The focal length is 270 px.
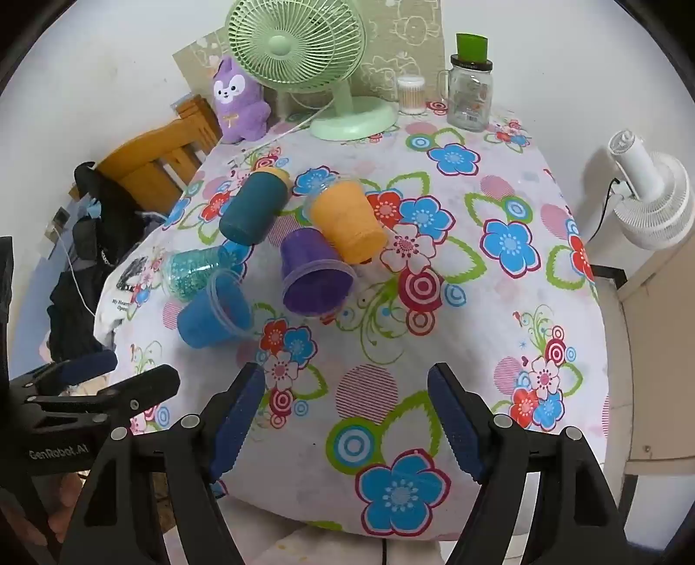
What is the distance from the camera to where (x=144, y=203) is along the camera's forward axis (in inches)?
31.30

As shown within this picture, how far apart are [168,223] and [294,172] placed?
28.0cm

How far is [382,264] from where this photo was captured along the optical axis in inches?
11.63

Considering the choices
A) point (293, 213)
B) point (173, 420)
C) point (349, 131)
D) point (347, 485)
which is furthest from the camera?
point (349, 131)

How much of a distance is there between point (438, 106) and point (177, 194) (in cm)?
87.9

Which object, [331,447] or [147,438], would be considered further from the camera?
[331,447]

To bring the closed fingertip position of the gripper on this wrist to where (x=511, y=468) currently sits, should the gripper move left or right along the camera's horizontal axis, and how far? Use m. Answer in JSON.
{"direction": "right", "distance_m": 0.044}

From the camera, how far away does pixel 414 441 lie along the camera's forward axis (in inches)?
8.33

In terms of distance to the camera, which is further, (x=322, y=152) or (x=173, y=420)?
(x=322, y=152)

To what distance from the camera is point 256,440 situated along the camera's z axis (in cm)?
23.8

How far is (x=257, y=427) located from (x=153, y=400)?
0.528ft

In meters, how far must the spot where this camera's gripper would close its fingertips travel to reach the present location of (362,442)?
0.134

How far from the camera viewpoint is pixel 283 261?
264 millimetres

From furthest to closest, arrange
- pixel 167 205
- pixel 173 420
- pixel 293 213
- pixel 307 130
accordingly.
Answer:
1. pixel 167 205
2. pixel 307 130
3. pixel 293 213
4. pixel 173 420

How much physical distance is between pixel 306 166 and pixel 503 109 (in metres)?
0.459

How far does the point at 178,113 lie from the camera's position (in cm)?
45.7

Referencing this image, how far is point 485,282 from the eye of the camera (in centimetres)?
26.0

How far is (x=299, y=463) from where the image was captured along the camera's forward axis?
221 millimetres

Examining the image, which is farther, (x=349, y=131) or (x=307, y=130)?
(x=307, y=130)

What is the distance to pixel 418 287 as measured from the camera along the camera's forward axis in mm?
275

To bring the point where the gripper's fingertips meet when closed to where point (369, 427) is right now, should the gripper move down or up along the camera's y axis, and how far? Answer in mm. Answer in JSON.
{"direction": "down", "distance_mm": 84}

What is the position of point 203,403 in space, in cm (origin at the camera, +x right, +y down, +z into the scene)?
(-16.7, 12.5, 26.7)

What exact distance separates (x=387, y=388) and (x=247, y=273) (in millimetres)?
223

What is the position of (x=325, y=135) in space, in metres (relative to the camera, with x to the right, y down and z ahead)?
(-0.037, -0.300, 0.429)

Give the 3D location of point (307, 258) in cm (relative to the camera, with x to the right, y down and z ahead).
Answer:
(-3.3, -3.4, 23.4)

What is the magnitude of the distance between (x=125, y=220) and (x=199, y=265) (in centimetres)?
85.6

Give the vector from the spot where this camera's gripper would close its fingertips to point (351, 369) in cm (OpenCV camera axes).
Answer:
(0.5, 3.3, 12.4)
